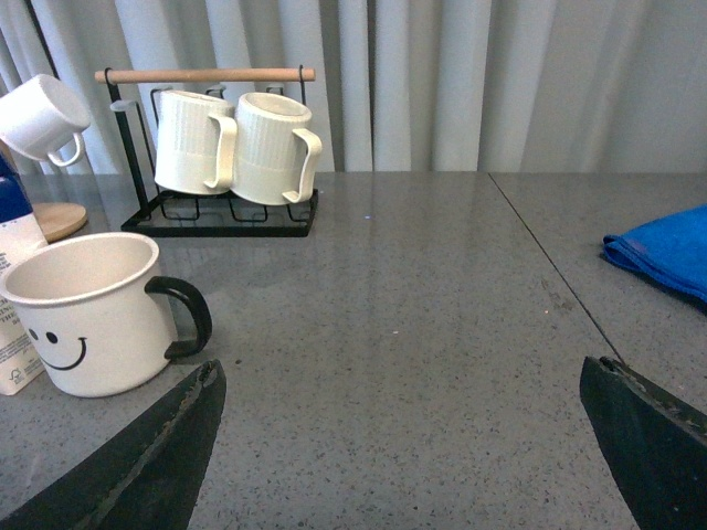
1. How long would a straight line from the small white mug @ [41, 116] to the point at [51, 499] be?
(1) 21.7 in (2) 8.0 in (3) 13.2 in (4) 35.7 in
(1)
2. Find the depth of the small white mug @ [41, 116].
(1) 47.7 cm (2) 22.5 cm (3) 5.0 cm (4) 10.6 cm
(1)
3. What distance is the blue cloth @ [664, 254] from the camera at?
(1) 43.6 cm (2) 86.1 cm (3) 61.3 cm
(1)
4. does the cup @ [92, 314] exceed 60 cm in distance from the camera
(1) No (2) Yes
(1)
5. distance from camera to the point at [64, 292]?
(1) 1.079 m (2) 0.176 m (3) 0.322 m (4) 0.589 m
(3)
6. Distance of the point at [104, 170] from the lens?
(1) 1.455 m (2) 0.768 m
(2)
